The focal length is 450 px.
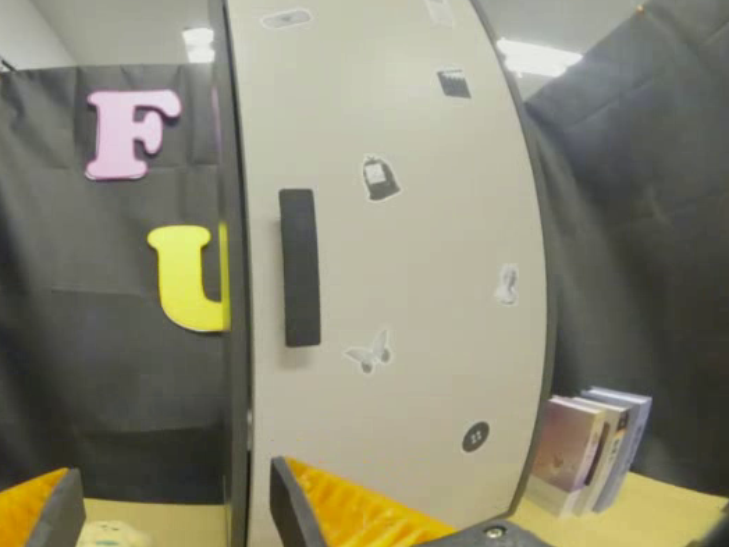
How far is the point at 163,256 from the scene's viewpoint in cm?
107.4

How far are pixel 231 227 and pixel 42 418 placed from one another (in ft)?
2.869

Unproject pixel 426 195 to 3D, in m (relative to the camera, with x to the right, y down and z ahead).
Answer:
(0.075, -0.096, 0.508)

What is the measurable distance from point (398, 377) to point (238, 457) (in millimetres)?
195

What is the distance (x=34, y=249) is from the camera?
897mm

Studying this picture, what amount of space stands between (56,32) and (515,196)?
3.091 meters

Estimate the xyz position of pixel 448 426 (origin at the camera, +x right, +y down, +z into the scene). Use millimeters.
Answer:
(116, 199, 502)

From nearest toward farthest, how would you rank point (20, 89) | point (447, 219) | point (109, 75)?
1. point (447, 219)
2. point (20, 89)
3. point (109, 75)

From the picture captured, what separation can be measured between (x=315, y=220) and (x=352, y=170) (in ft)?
0.272

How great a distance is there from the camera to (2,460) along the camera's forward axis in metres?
0.772

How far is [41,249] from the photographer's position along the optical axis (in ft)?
2.977

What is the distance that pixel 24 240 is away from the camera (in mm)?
888

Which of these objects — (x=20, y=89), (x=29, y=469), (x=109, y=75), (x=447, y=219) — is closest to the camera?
(x=447, y=219)

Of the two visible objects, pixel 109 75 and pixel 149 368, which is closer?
pixel 149 368

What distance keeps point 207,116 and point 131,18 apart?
6.187ft

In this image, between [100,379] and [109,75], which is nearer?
[100,379]

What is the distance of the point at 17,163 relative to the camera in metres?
0.918

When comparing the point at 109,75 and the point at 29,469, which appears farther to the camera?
the point at 109,75

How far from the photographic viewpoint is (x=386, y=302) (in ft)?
1.577

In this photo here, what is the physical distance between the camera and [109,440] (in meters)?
0.896

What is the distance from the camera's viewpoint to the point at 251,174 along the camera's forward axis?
44.3 cm

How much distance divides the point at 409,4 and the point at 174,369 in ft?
3.282

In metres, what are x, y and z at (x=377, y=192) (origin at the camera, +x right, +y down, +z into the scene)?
(0.017, -0.098, 0.488)
